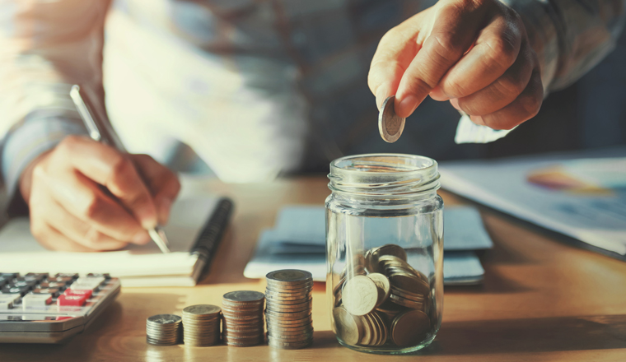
**the glass jar seen at (384, 252) or the ballpoint pen on notebook seen at (112, 141) nearer to camera**
glass jar

**Camera distance of the silver coin seen at (290, 286) in centimetres? Just the number.**
35.3

**How far off is the pile of coins in jar seen at (382, 300) from whoever took this picture in centimetres? Just the number.**
34.0

**If I'm looking through this camera, how far away is the surface at (392, 208) in centimetres? Just the number.**
36.2

**Need depth of the surface at (14, 62) from the camera. I need it in centimetres. Just the number.**
68.2

**What's the depth to the surface at (92, 253) in centimetres? Just the number.**
49.9

